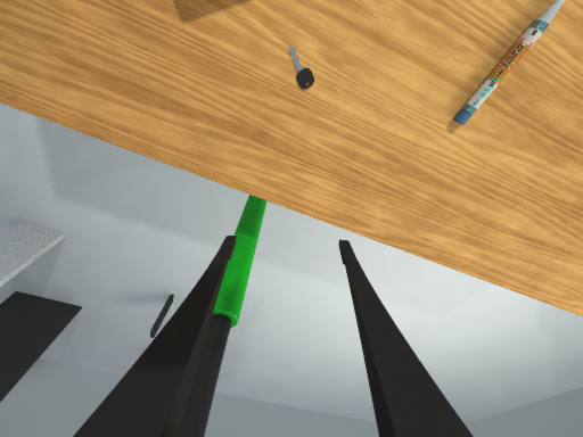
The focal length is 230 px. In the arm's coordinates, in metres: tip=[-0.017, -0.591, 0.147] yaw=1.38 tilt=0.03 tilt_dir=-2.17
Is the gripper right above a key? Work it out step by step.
Key: at (303, 72)
Going straight down, the gripper lands at: (295, 138)
Error right in the image ≈ 0.005 m
Error up in the image ≈ 0.084 m
Image right, in the arm's axes = (cos(yaw), sin(yaw)) = (cos(1.38), sin(1.38)) = (0.190, 0.982)
Image up, in the arm's axes = (-sin(yaw), cos(yaw)) = (-0.982, 0.190)
Move = error right × image right + error up × image up = 0.005 × (0.190, 0.982) + 0.084 × (-0.982, 0.190) = (-0.082, 0.021) m
Goal = tip + move = (-0.017, -0.591) + (-0.082, 0.021) = (-0.099, -0.570) m
Distance to move = √((-0.082)² + 0.021²) = 0.085 m
Lined up (within 0.02 m)? 0.085 ≥ 0.02, so no
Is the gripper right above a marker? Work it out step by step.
Marker: at (508, 63)
Going straight down, the gripper lands at: (295, 138)
Error right in the image ≈ 0.241 m
Error up in the image ≈ 0.104 m
Image right, in the arm's axes = (cos(yaw), sin(yaw)) = (cos(1.38), sin(1.38)) = (0.190, 0.982)
Image up, in the arm's axes = (-sin(yaw), cos(yaw)) = (-0.982, 0.190)
Move = error right × image right + error up × image up = 0.241 × (0.190, 0.982) + 0.104 × (-0.982, 0.190) = (-0.056, 0.256) m
Goal = tip + move = (-0.017, -0.591) + (-0.056, 0.256) = (-0.073, -0.335) m
Distance to move = √((-0.056)² + 0.256²) = 0.262 m
Lined up (within 0.02 m)? 0.262 ≥ 0.02, so no
